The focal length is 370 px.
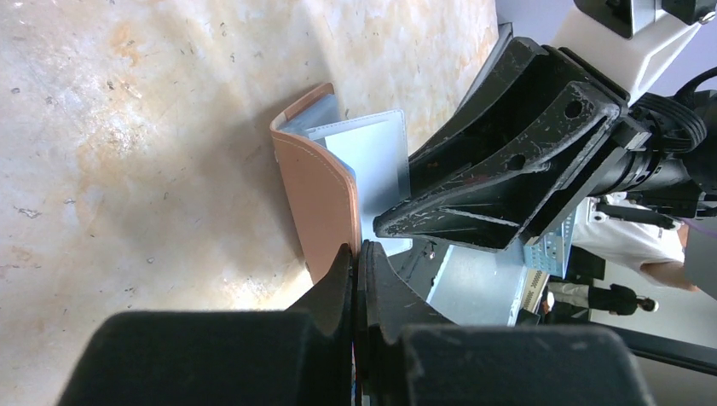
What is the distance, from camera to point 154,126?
0.158 meters

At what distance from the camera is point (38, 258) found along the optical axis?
0.129 meters

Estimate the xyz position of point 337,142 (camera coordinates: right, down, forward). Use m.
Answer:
(-0.010, -0.029, 0.177)

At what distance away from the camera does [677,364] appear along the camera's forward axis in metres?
3.460

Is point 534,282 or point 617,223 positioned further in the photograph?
point 534,282

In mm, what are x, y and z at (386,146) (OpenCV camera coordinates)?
(15, -29, 191)

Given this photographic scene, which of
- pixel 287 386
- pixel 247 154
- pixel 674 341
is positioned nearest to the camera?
pixel 287 386

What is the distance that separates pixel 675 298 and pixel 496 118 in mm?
4683

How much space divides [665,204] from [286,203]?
26.2 cm

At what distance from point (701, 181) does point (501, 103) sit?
0.122 m

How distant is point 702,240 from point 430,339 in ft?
3.816

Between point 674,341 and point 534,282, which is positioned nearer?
point 534,282

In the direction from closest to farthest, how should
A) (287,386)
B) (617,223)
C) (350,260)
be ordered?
(287,386) < (350,260) < (617,223)

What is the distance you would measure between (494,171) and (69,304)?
0.616 ft

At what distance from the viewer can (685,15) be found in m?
0.148

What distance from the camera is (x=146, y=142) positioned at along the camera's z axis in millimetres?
155

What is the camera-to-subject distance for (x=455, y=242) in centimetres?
21.4

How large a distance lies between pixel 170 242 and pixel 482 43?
485 mm

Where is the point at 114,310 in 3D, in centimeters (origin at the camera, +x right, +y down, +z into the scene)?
(-10.0, 4.4, 15.1)

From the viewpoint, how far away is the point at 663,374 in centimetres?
348.9

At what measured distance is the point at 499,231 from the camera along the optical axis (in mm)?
215

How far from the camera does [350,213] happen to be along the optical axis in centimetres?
13.9

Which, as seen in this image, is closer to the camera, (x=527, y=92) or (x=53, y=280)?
(x=53, y=280)
